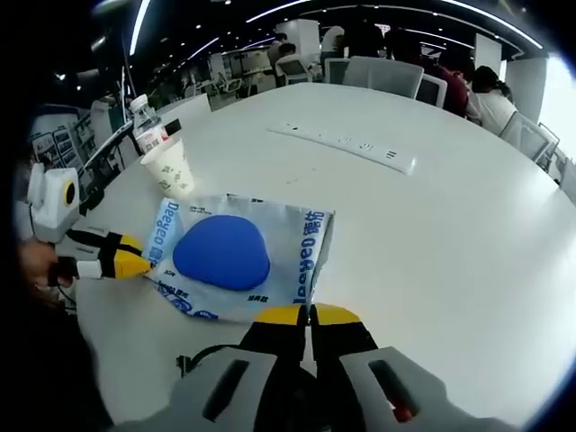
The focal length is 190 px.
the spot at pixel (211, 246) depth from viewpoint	17 cm
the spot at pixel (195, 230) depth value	19 cm
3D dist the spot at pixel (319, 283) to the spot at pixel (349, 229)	7 cm
